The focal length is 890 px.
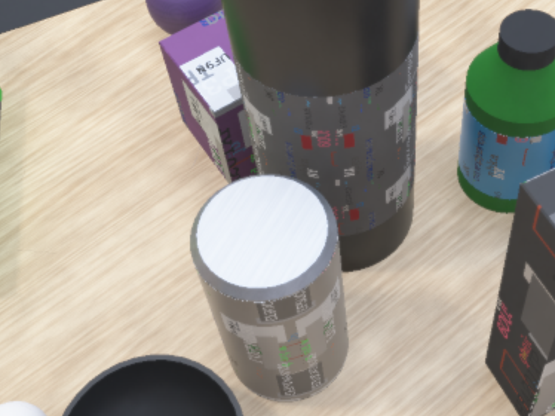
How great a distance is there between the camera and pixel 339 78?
37.9 cm

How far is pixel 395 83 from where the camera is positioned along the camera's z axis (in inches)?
15.77

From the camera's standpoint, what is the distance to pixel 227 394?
44.4 centimetres

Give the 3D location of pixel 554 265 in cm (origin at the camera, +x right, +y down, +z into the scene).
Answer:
(10.6, 2.2, 34.1)

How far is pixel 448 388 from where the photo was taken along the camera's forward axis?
0.472 m

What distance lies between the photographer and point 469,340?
1.592 feet

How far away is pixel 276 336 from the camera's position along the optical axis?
40.8 centimetres

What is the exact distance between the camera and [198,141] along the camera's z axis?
0.580 m

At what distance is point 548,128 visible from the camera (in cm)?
46.3

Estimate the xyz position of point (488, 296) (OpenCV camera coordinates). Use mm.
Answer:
(118, 49, 499)
